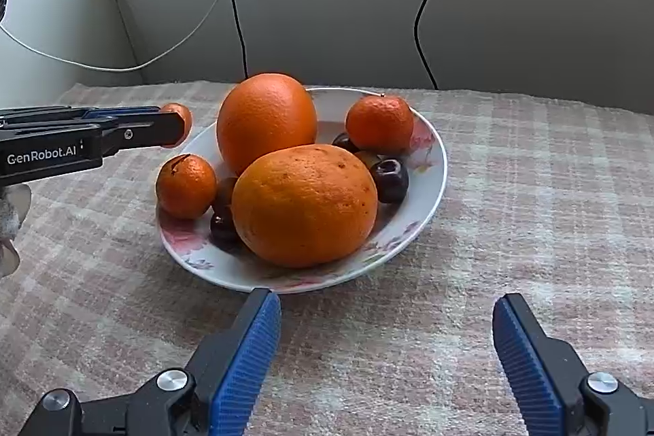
Question: Do you know how wide the somewhat bigger tangerine at (305, 206) is? Answer in cm.
Answer: 7.0 centimetres

Question: Between the dark fruit at (392, 178) and the somewhat bigger tangerine at (305, 206), which is at greater depth?
Answer: the dark fruit

Question: Please tell me the depth of the white flowered plate as seen from the camera. Answer in cm.
Answer: 20.1 centimetres

